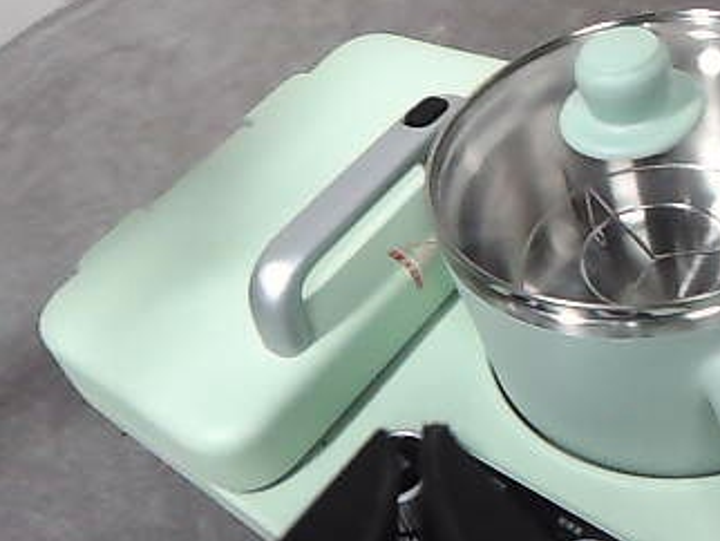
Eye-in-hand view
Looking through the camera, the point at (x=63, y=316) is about 484 mm away.
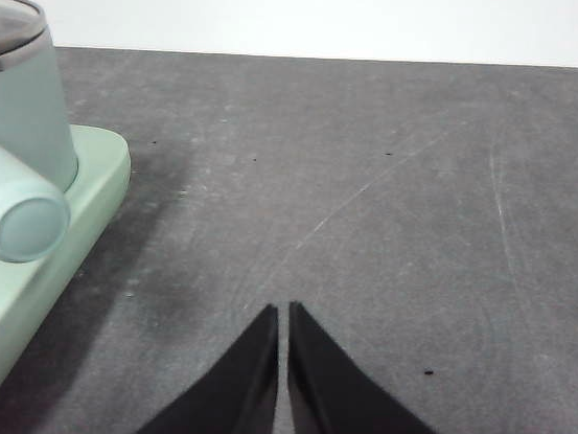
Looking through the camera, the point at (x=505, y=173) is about 421 mm away.
